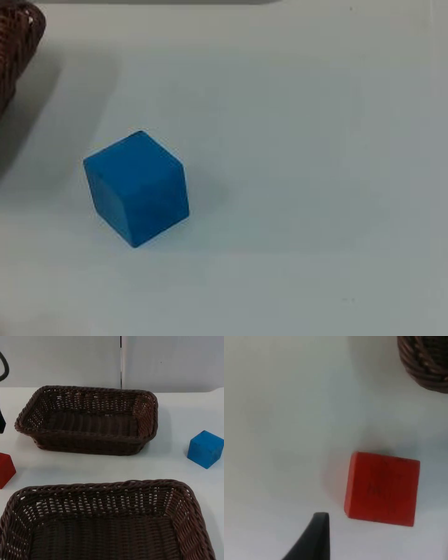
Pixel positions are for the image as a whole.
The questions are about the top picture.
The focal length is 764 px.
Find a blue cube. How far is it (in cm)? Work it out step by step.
Pixel: (136, 188)
Edge pixels: (115, 142), (163, 231)
Span in the image = √((163 − 115)² + (231 − 142)²) = 101 px
Physical span ≈ 6.9 cm
Depth = focal length × physical span ÷ span in the image = 764 × 6.9 ÷ 101 = 52.2 cm
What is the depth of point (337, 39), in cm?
67.2
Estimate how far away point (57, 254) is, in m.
0.527
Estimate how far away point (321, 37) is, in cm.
67.7
